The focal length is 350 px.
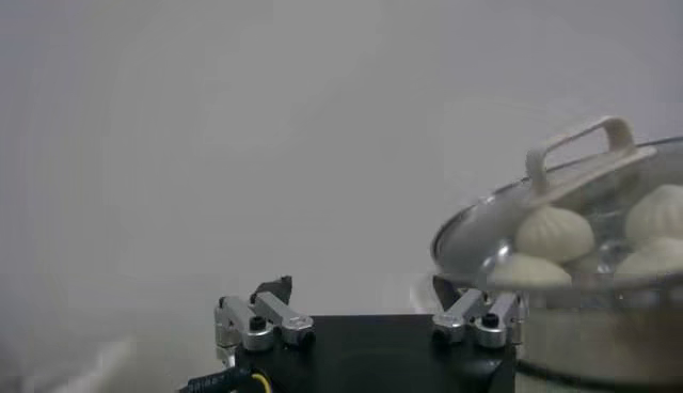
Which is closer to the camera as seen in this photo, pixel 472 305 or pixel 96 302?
pixel 472 305

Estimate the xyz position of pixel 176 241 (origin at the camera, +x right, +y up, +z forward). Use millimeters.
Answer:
(-288, -72, 597)

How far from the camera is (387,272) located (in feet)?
2.073

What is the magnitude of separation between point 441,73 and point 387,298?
403mm

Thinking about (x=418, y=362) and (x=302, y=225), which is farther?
(x=302, y=225)

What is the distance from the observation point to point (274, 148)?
582 millimetres

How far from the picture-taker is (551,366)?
0.740 feet

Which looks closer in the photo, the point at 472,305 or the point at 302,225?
the point at 472,305

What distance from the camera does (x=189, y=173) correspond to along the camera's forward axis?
22.88 inches

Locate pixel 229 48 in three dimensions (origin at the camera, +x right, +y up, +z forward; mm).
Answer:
(-181, 238, 549)

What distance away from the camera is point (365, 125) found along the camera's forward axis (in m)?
0.589

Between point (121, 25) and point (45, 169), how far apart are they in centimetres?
26.1

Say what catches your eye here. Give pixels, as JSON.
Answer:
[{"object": "cover", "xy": [582, 150]}]

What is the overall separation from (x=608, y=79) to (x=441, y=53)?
315mm

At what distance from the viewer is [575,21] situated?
0.601 m

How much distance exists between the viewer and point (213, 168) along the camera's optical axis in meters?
0.583

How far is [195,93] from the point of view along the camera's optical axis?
0.560 m

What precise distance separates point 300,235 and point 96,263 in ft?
1.147
